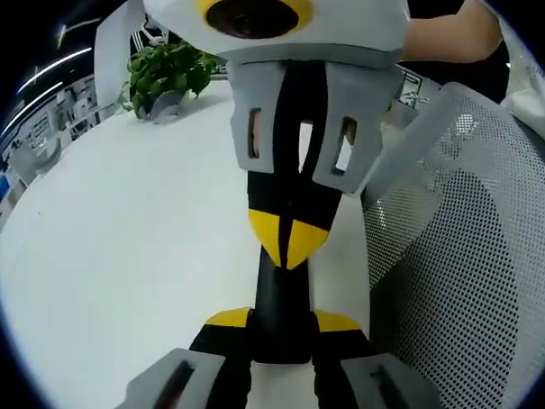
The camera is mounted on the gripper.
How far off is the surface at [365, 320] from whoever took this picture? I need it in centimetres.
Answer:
11.4
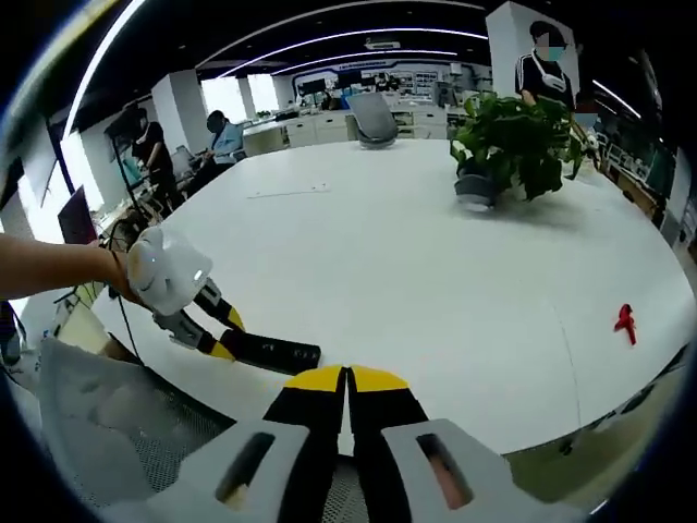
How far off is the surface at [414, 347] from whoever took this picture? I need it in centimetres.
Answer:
25.8
